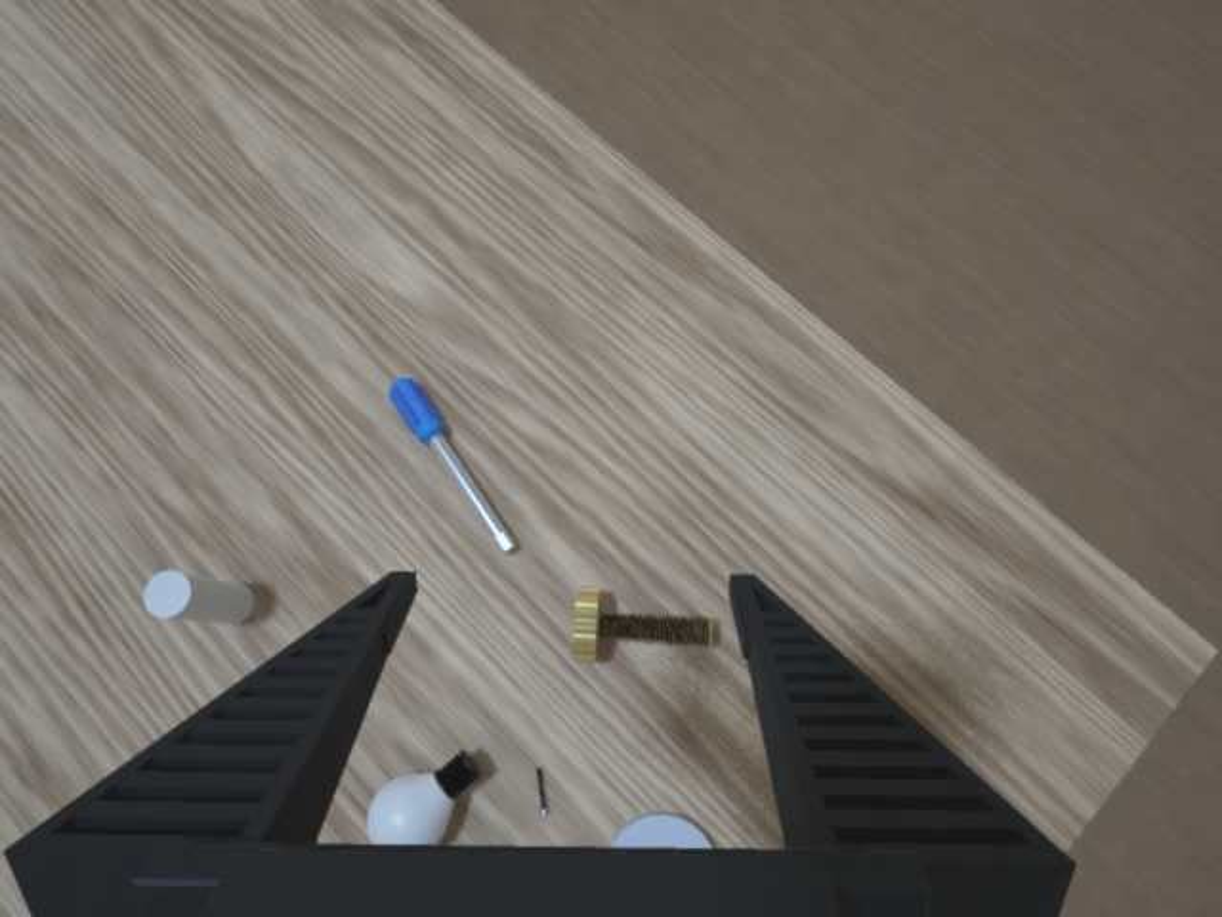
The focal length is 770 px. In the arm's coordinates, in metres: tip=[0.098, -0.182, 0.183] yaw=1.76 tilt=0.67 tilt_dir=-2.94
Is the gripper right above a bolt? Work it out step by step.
Bolt: at (631, 627)
Spot straight below the gripper: (600, 627)
Error right in the picture ≈ 0.015 m
Error up in the picture ≈ 0.001 m
Picture right, in the arm's axes = (cos(yaw), sin(yaw)) = (cos(1.76), sin(1.76)) = (-0.188, 0.982)
Picture up, in the arm's axes = (-sin(yaw), cos(yaw)) = (-0.982, -0.188)
Move = error right · picture right + error up · picture up = 0.015 · (-0.188, 0.982) + 0.001 · (-0.982, -0.188) = (-0.004, 0.015) m
New position = tip + move = (0.098, -0.182) + (-0.004, 0.015) = (0.094, -0.167) m
Length of the move = √((-0.004)² + 0.015²) = 0.016 m
Lined up (within 0.02 m)? 0.016 < 0.02, so yes
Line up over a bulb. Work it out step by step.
Bulb: at (419, 803)
Spot straight below the gripper: (600, 627)
Error right in the picture ≈ -0.085 m
Error up in the picture ≈ -0.083 m
Picture right, in the arm's axes = (cos(yaw), sin(yaw)) = (cos(1.76), sin(1.76)) = (-0.188, 0.982)
Picture up, in the arm's axes = (-sin(yaw), cos(yaw)) = (-0.982, -0.188)
Move = error right · picture right + error up · picture up = -0.085 · (-0.188, 0.982) + (-0.083) · (-0.982, -0.188) = (0.097, -0.068) m
New position = tip + move = (0.098, -0.182) + (0.097, -0.068) = (0.195, -0.250) m
Length of the move = √(0.097² + (-0.068)²) = 0.118 m
Lined up before moving (within 0.02 m)? 0.118 ≥ 0.02, so no
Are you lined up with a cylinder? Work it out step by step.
Cylinder: at (197, 598)
Spot straight below the gripper: (600, 627)
Error right in the picture ≈ -0.193 m
Error up in the picture ≈ 0.011 m
Picture right, in the arm's axes = (cos(yaw), sin(yaw)) = (cos(1.76), sin(1.76)) = (-0.188, 0.982)
Picture up, in the arm's axes = (-sin(yaw), cos(yaw)) = (-0.982, -0.188)
Move = error right · picture right + error up · picture up = -0.193 · (-0.188, 0.982) + 0.011 · (-0.982, -0.188) = (0.025, -0.192) m
New position = tip + move = (0.098, -0.182) + (0.025, -0.192) = (0.123, -0.374) m
Length of the move = √(0.025² + (-0.192)²) = 0.194 m
Lined up (within 0.02 m)? 0.194 ≥ 0.02, so no
